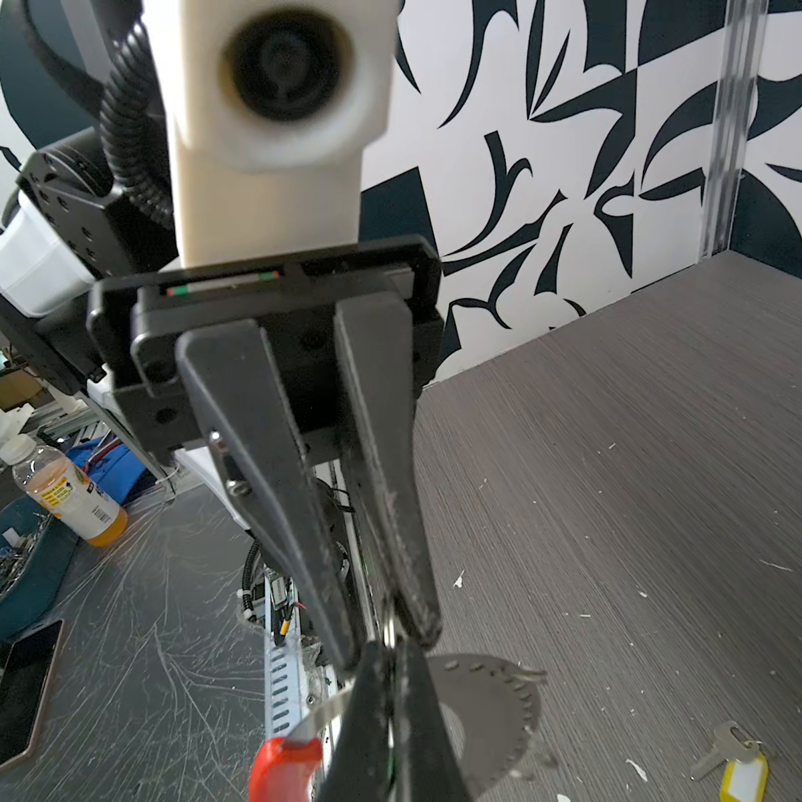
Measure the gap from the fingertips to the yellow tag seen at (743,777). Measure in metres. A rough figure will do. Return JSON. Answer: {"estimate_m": 0.40}
